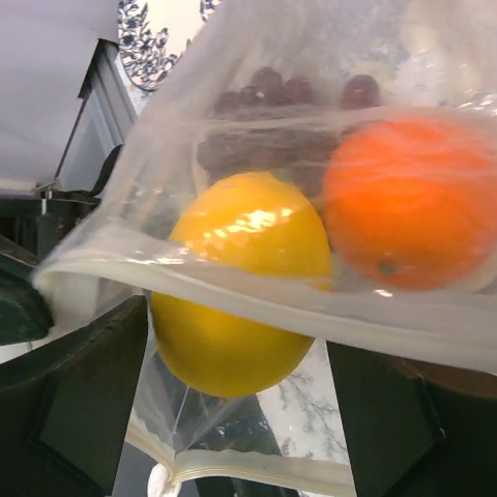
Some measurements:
Input: If I stand where the camera is, which way do I move my hand to go from the yellow lemon at [254, 223] to the dark round fruit at [361, 88], left or right?
Output: right
Input: Which direction, right or left, should a viewer glance to move from the yellow lemon at [254, 223] over to the dark round fruit at [361, 88] in this picture?
Output: right
Input: Would the yellow lemon at [254, 223] need a longer hook than the dark round fruit at [361, 88] to pull it in to the camera?
Output: no
